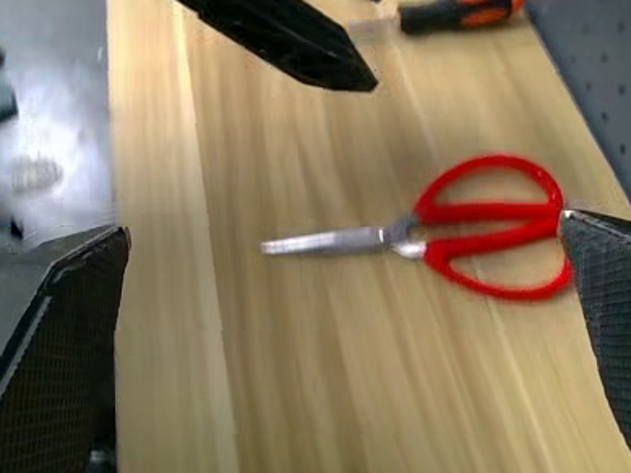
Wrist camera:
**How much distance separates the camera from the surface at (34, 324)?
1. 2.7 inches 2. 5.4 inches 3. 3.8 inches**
1. 2.7 inches

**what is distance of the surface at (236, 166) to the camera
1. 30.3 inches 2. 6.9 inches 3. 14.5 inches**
3. 14.5 inches

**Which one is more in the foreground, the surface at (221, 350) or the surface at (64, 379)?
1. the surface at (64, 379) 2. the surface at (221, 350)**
1. the surface at (64, 379)

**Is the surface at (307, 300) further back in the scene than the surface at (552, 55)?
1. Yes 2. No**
2. No

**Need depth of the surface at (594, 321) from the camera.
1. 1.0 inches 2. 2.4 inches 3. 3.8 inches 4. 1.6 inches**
3. 3.8 inches

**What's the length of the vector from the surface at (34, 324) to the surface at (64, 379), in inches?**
0.4 inches

